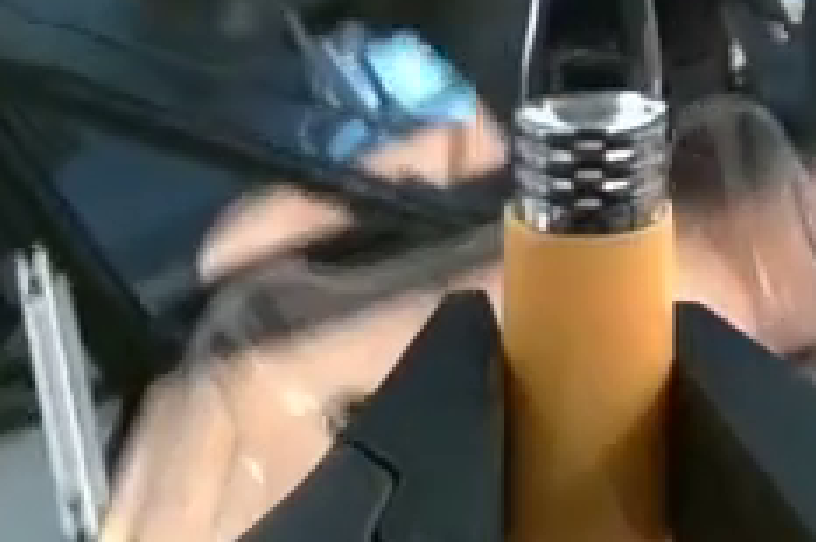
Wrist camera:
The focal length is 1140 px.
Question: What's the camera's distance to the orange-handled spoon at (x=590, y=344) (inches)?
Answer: Approx. 3.5 in

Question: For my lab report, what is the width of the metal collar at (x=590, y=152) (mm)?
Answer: Approx. 13 mm

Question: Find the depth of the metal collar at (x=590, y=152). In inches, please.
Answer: Approx. 3.5 in

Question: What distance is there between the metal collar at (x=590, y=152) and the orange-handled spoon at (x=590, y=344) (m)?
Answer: Approx. 0.015 m

